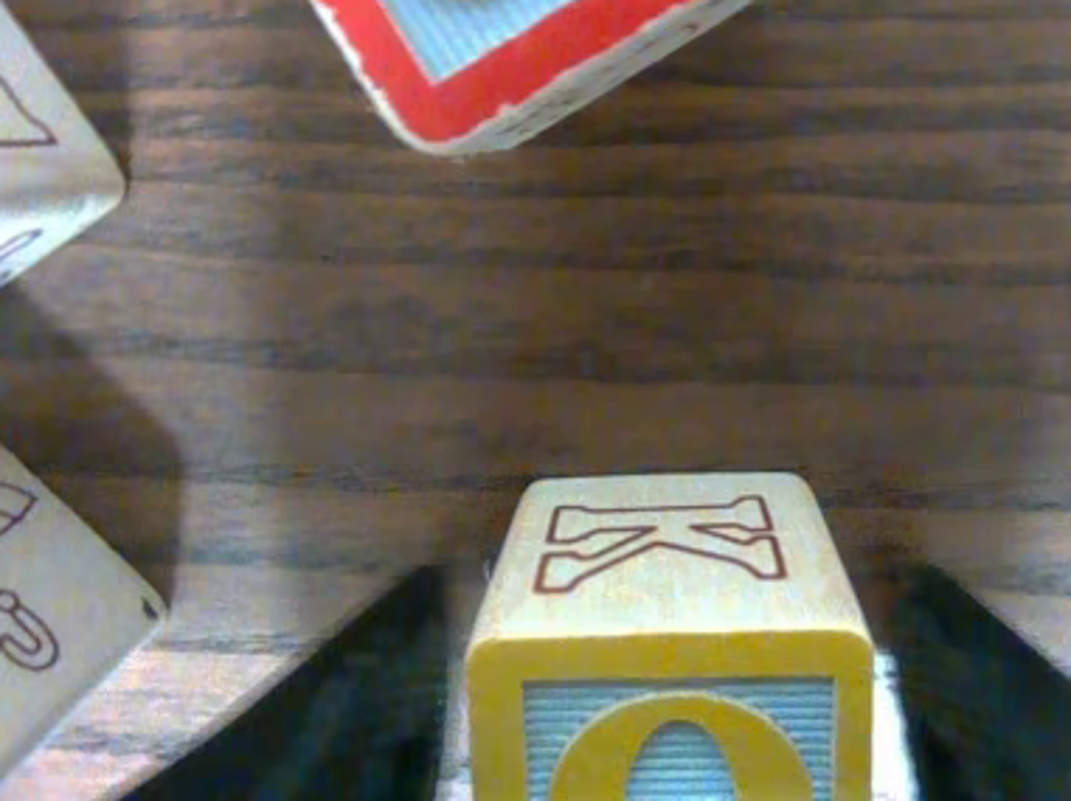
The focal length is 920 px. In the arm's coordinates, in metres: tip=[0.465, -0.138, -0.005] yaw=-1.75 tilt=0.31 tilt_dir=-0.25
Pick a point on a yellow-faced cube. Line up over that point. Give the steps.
Yellow-faced cube: at (667, 664)
Going straight down, the gripper lands at: (655, 618)
Offset right in the picture ≈ 0.001 m
Offset up in the picture ≈ 0.011 m, after correcting for the viewing angle (in raw pixels, the point is below the landing spot)
Picture right, in the arm's axes = (cos(yaw), sin(yaw)) = (cos(-1.75), sin(-1.75)) = (-0.178, -0.984)
Picture up, in the arm's axes = (-sin(yaw), cos(yaw)) = (0.984, -0.178)
Move = offset right × picture right + offset up × picture up = 0.001 × (-0.178, -0.984) + 0.011 × (0.984, -0.178) = (0.011, -0.003) m
Target = tip + move = (0.465, -0.138) + (0.011, -0.003) = (0.476, -0.141) m
Distance to move = √(0.011² + (-0.003)²) = 0.011 m
Lined up already (within 0.02 m)? 0.011 < 0.02, so yes
